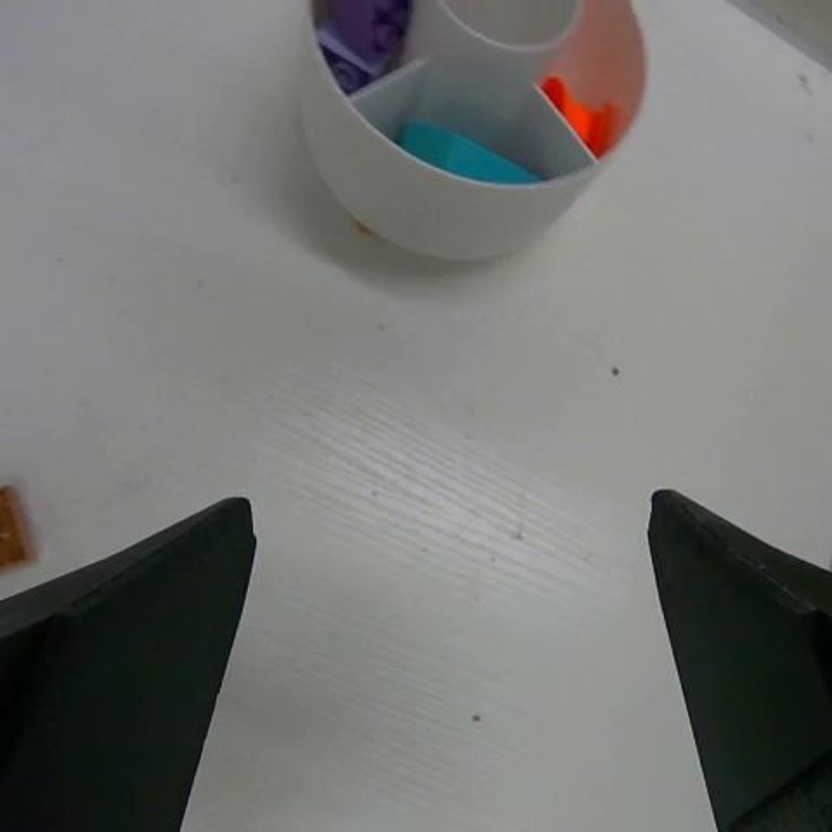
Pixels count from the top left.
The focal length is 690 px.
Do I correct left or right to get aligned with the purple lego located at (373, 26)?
With the gripper as reference, the purple lego located at (373, 26) sits to the left.
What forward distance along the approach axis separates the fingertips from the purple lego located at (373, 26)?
The along-axis distance from the fingertips to the purple lego located at (373, 26) works out to 23.0 centimetres.
